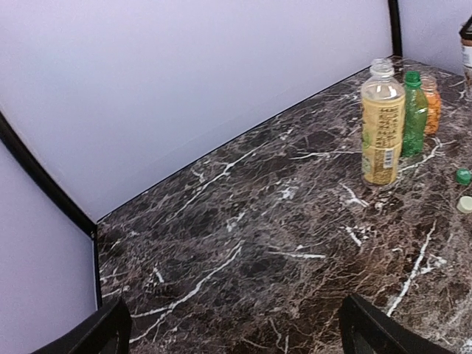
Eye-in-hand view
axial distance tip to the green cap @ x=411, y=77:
28.7 cm
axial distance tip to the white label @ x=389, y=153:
24.0 cm
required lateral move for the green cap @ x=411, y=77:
right
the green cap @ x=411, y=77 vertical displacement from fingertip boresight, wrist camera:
10.7 cm up
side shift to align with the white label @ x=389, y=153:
22.5 cm to the right
